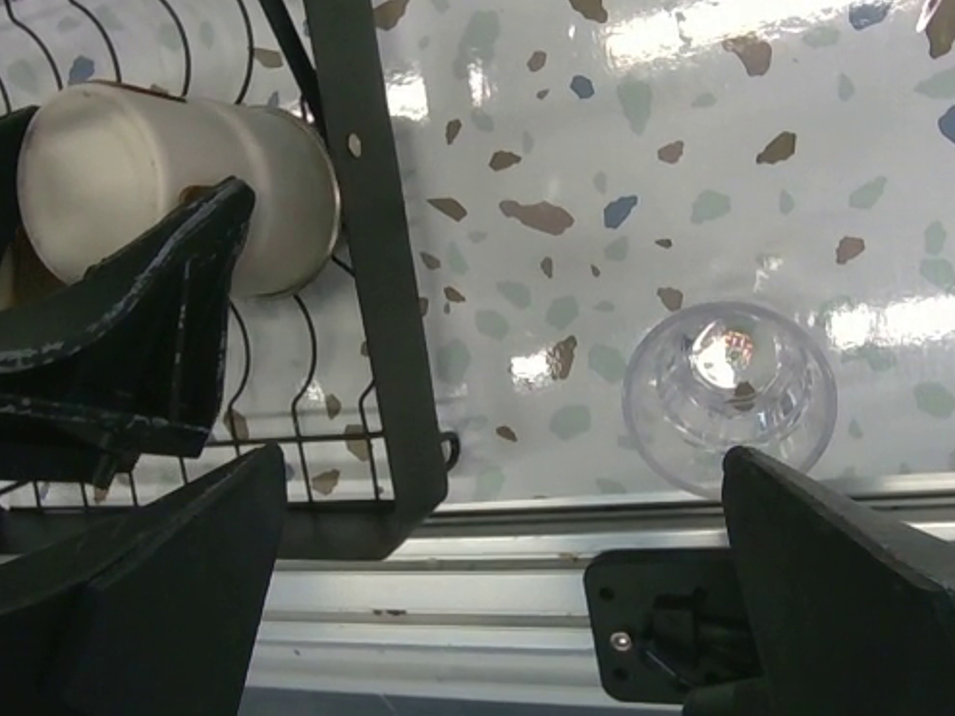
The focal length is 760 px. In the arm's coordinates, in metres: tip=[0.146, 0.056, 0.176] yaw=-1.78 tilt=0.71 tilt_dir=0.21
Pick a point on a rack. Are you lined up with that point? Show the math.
Rack: pixel (12, 0)
Going straight down, the gripper lands at: (645, 324)
Offset right in the image ≈ -0.309 m
Offset up in the image ≈ 0.143 m
Image right, in the arm's axes = (cos(yaw), sin(yaw)) = (cos(-1.78), sin(-1.78)) = (-0.208, -0.978)
Image up, in the arm's axes = (-sin(yaw), cos(yaw)) = (0.978, -0.208)
Move = offset right × image right + offset up × image up = -0.309 × (-0.208, -0.978) + 0.143 × (0.978, -0.208) = (0.204, 0.272) m
New position = tip + move = (0.146, 0.056) + (0.204, 0.272) = (0.350, 0.328) m
Length of the move = √(0.204² + 0.272²) = 0.340 m
Lined up (within 0.02 m)? 0.340 ≥ 0.02, so no
